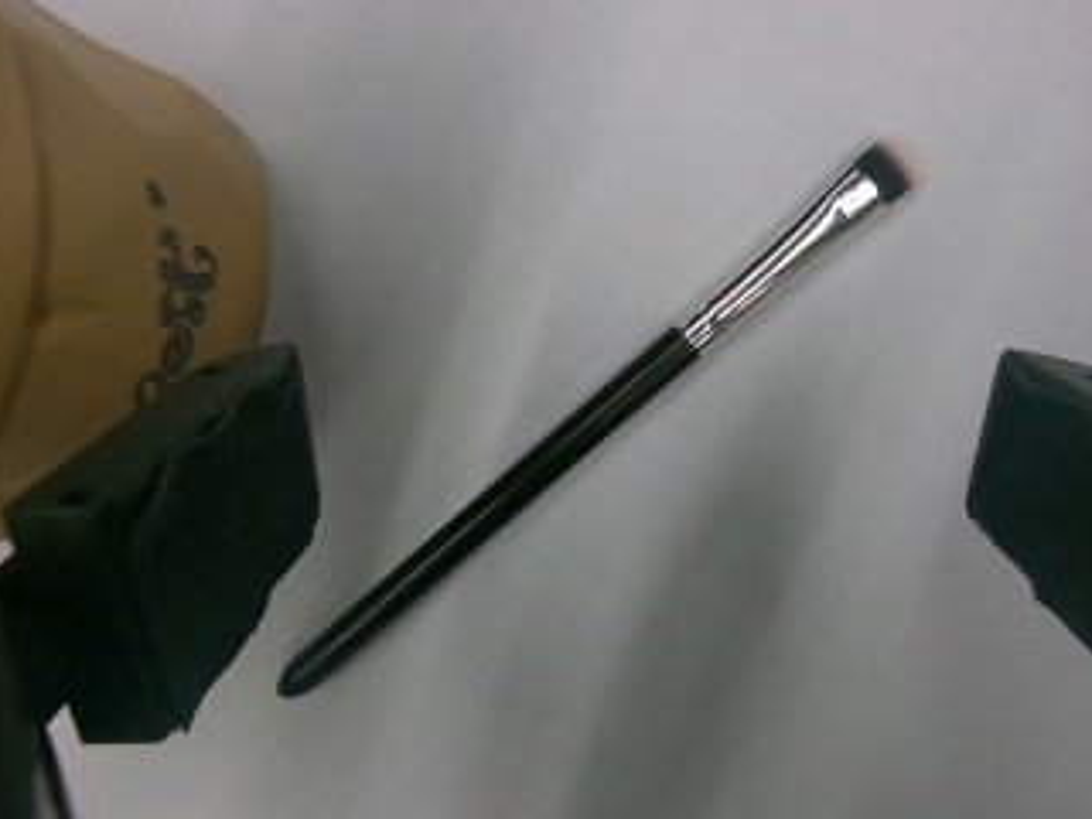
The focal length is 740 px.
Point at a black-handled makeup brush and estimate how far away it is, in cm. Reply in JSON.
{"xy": [875, 182], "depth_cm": 12.8}
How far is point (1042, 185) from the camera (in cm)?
12.8
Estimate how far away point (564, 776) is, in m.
0.146
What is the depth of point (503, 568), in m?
0.143
